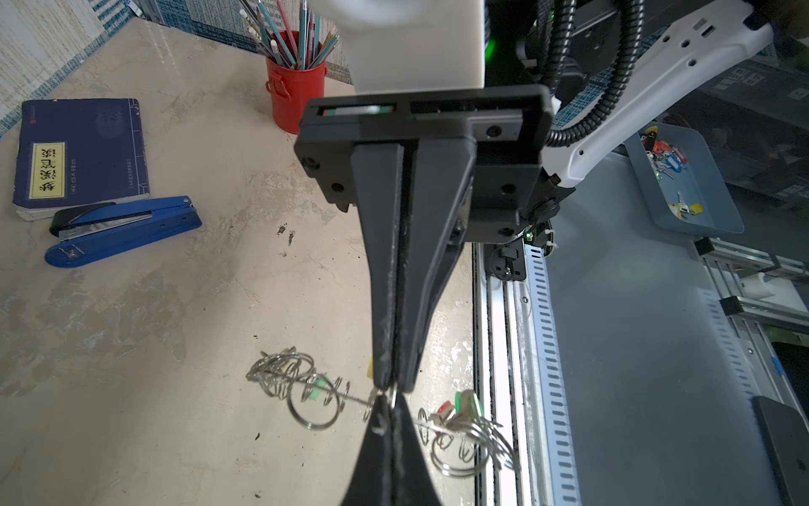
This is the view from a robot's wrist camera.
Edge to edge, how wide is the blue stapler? around 5.8 centimetres
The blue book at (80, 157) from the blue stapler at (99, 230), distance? around 13.4 centimetres
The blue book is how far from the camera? around 39.4 centimetres
